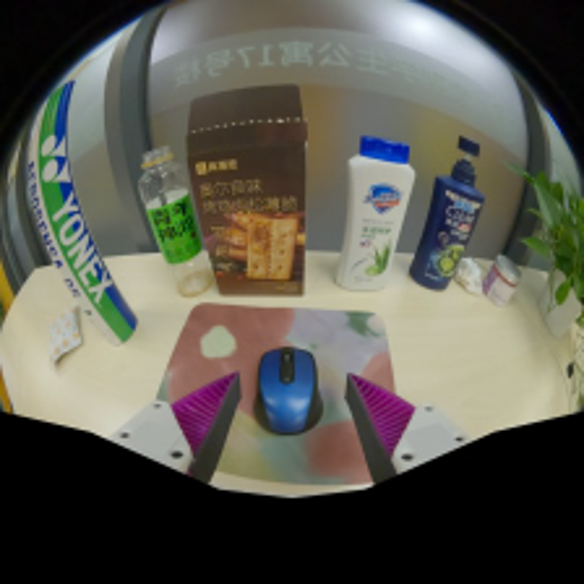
the surface at column 230, row 220 depth from viewpoint: 0.23 metres
the surface at column 269, row 316 depth from viewpoint: 0.28 metres
the surface at column 394, row 160 depth from viewpoint: 0.19 metres
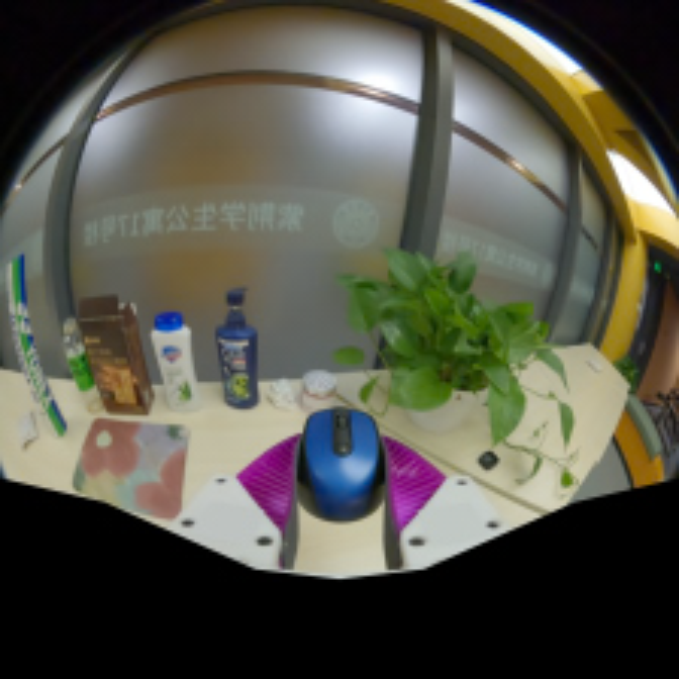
the surface at column 483, row 192 depth from viewpoint: 0.66 metres
the surface at column 522, row 198 depth from viewpoint: 0.71 metres
the surface at column 377, row 334 depth from viewpoint: 0.79 metres
